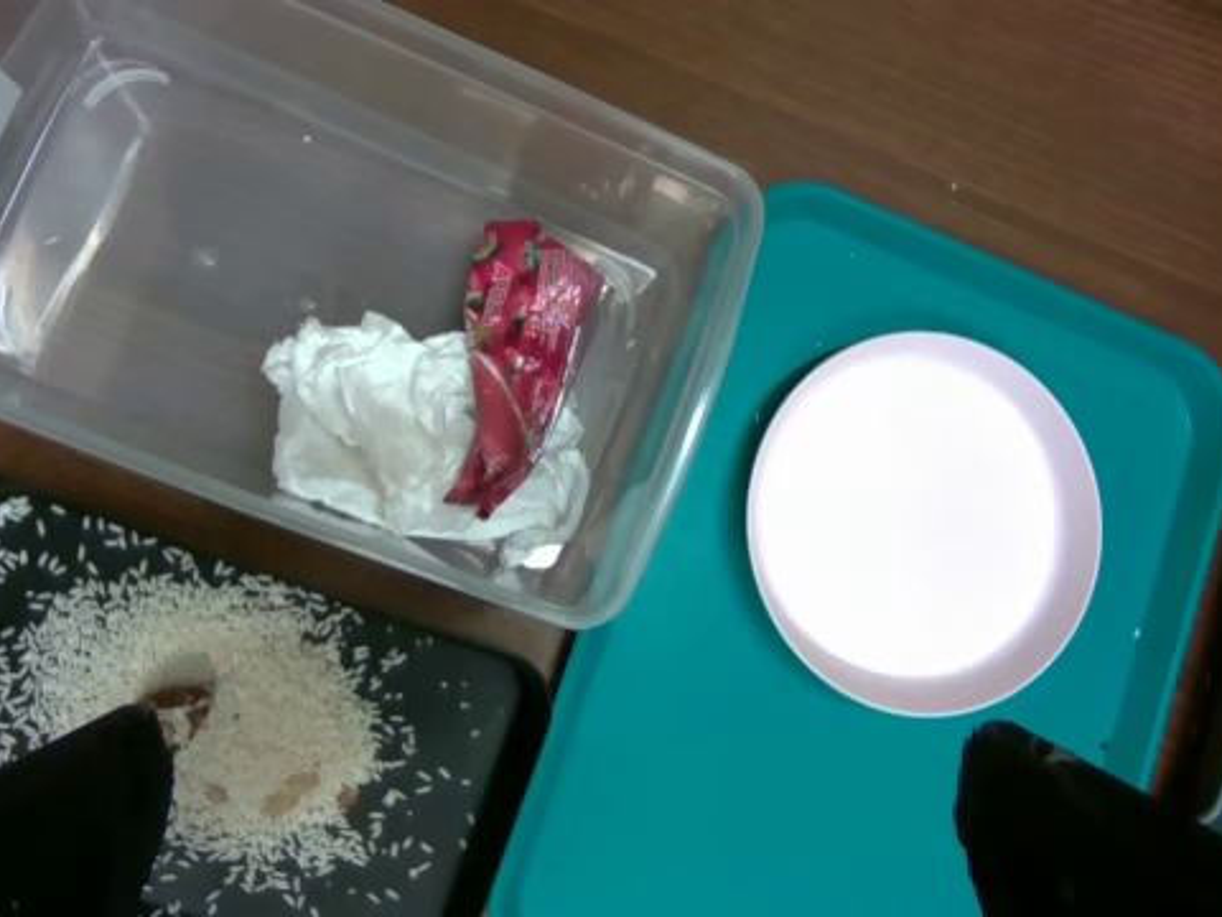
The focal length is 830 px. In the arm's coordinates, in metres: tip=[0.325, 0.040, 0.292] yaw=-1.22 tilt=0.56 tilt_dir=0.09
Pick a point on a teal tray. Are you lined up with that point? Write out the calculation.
Teal tray: at (737, 798)
Spot straight below the gripper: (469, 597)
Offset right in the picture ≈ 0.132 m
Offset up in the picture ≈ -0.102 m
Picture right, in the arm's axes = (cos(yaw), sin(yaw)) = (cos(-1.22), sin(-1.22)) = (0.344, -0.939)
Picture up, in the arm's axes = (-sin(yaw), cos(yaw)) = (0.939, 0.344)
Move = offset right × picture right + offset up × picture up = 0.132 × (0.344, -0.939) + (-0.102) × (0.939, 0.344) = (-0.050, -0.159) m
Target = tip + move = (0.325, 0.040) + (-0.050, -0.159) = (0.275, -0.119) m
Distance to move = √((-0.050)² + (-0.159)²) = 0.167 m
Lined up (within 0.02 m)? 0.167 ≥ 0.02, so no
